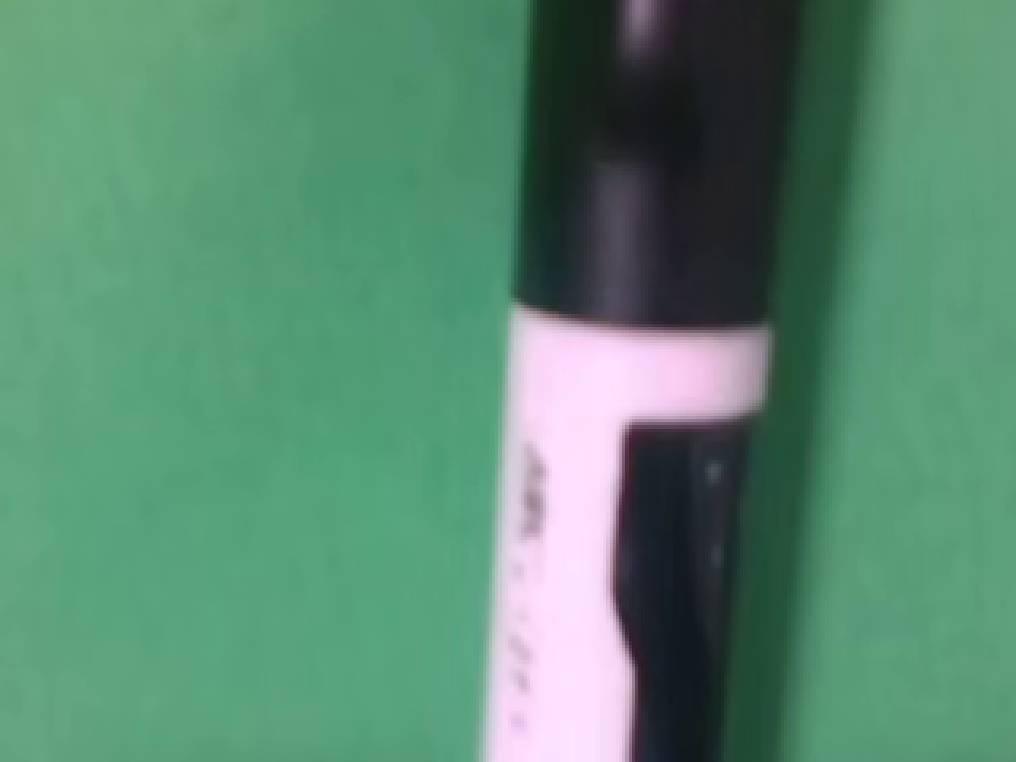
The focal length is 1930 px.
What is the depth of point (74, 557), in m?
0.13
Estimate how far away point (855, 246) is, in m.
0.13
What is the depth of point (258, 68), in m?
0.12
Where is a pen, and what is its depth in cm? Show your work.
Position in the image: (642, 344)
Endpoints: (501, 510), (732, 526)
Size in pixels = √((732 - 501)² + (526 - 510)²) = 232 px
True size ≈ 1.4 cm
Distance from the camera = focal length × true size / size in pixels = 1930 × 1.4 / 232 = 11.6 cm
